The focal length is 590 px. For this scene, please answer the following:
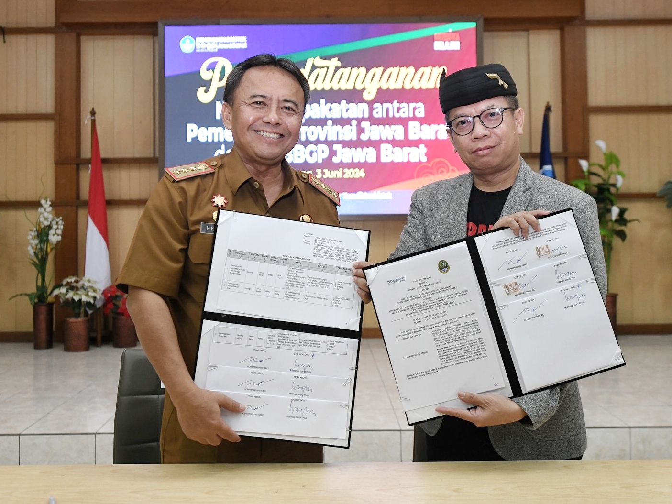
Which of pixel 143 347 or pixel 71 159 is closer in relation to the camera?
pixel 143 347

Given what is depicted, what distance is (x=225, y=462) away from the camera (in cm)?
130

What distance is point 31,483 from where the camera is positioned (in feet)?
3.34

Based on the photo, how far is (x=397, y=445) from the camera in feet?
8.96

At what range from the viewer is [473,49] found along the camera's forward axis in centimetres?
515

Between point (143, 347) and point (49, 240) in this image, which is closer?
point (143, 347)

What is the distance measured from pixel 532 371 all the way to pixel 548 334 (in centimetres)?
8

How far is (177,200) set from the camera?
1280 millimetres

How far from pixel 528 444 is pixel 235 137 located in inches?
37.4

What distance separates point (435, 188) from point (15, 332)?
524 centimetres

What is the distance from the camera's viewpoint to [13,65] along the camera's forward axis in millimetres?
5440

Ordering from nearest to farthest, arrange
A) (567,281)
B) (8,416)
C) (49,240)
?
(567,281), (8,416), (49,240)

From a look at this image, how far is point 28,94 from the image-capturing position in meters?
5.47

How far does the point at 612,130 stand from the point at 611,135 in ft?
0.15

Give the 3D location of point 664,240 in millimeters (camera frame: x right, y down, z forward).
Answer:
(3092, -106, 5521)

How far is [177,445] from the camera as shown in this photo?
1314 millimetres

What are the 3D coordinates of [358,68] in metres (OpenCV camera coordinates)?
(0.20, -1.61, 5.16)

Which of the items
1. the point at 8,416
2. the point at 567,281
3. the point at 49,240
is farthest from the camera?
the point at 49,240

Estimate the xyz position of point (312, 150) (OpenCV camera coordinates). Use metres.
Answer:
(-0.21, -0.90, 5.19)

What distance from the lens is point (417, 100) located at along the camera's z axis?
5167mm

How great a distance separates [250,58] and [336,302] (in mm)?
577

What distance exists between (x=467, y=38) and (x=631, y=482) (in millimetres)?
4761

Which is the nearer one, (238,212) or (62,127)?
(238,212)
